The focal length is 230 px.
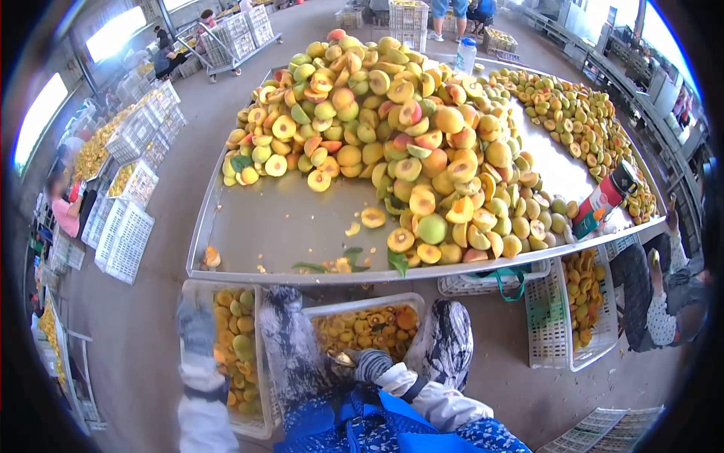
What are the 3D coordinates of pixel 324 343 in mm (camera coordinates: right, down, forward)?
(-120, 373, 607)

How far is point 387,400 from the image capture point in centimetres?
27.1

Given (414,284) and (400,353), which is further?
(414,284)

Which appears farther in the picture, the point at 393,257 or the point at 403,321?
the point at 403,321

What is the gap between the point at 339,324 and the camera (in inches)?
24.39

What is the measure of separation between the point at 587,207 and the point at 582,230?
7.9 centimetres

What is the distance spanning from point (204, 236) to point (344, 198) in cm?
44.9

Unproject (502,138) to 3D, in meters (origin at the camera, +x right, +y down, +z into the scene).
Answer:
(0.370, -0.215, 0.526)

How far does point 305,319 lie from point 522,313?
2.837 ft

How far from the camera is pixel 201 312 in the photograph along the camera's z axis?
0.297 metres

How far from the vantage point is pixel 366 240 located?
1.844ft

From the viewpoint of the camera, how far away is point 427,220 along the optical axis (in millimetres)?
490

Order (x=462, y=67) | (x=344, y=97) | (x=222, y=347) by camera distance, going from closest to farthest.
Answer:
(x=344, y=97), (x=222, y=347), (x=462, y=67)

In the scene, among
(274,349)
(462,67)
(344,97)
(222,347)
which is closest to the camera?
(274,349)

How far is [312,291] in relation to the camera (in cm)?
92.0

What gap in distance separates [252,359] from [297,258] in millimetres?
416

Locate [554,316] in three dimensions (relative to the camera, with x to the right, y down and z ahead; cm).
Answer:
(70.0, 36.7, 58.9)

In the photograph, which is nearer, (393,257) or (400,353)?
(393,257)

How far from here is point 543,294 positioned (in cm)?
69.0

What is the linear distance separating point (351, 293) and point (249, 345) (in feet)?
1.455

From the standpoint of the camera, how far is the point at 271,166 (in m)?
0.651

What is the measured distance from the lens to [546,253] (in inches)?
17.83

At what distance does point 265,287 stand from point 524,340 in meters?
1.049
